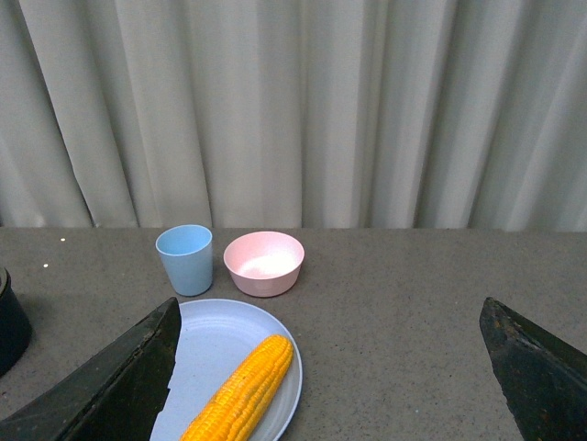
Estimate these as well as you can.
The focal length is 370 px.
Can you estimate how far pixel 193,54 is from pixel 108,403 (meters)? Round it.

0.59 meters

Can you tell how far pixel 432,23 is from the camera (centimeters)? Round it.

53 centimeters

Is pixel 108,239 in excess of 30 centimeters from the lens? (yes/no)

yes

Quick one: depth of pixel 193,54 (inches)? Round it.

22 inches

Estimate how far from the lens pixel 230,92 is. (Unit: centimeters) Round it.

58 centimeters

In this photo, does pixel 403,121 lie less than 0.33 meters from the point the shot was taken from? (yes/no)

no

